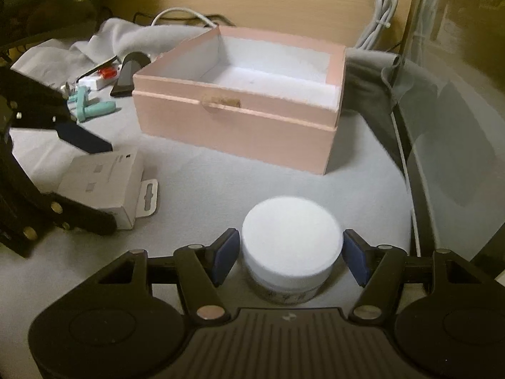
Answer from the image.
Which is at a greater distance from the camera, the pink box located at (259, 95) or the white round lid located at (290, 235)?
the pink box
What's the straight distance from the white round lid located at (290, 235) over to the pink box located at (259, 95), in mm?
123 mm
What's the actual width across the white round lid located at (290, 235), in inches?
2.0 in
